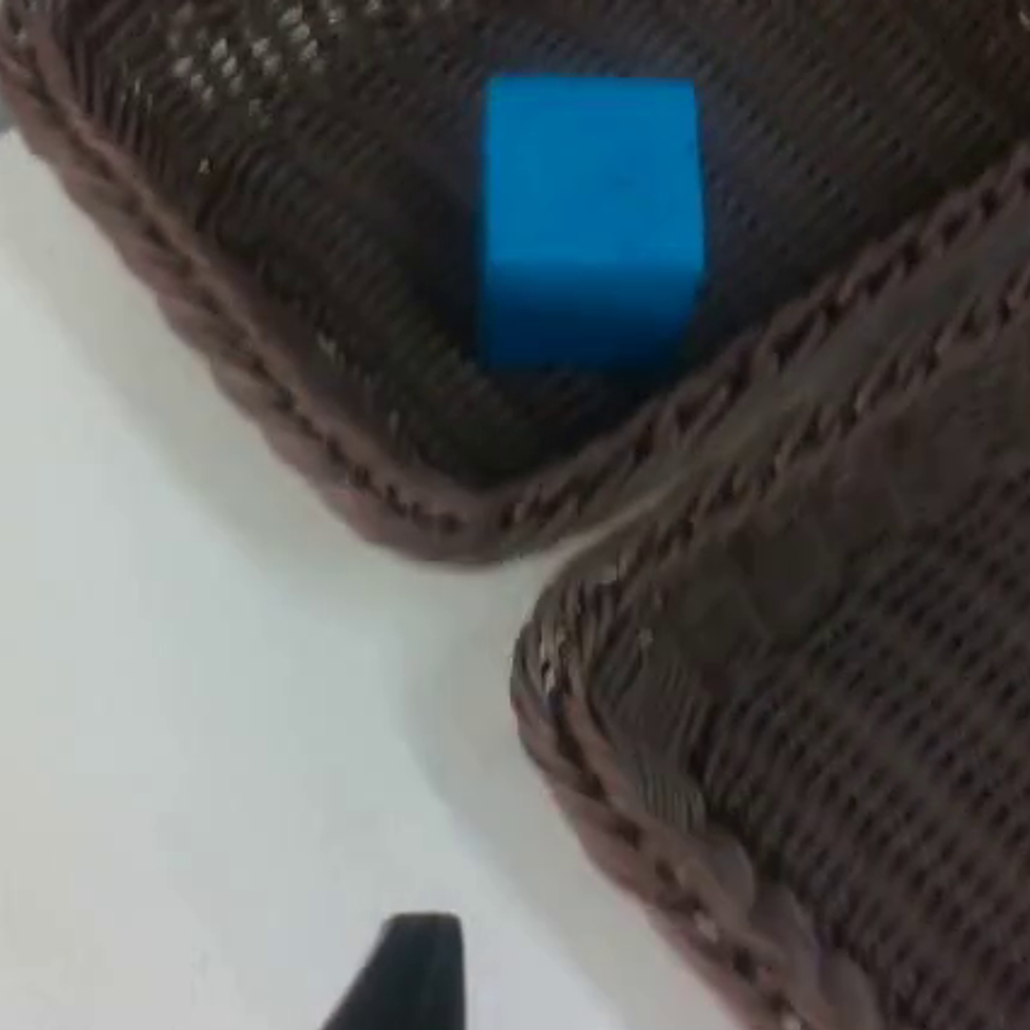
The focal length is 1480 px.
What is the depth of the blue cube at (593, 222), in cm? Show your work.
Physical size: about 6.8 cm
Edges: (593, 78), (593, 368)
Apparent size = 368 - 78 = 290 px
Distance from the camera = focal length * physical size / apparent size = 1480 * 6.8 / 290 = 34.7 cm
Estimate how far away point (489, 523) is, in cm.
30.2
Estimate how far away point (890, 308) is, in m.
0.330
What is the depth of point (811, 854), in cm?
33.6
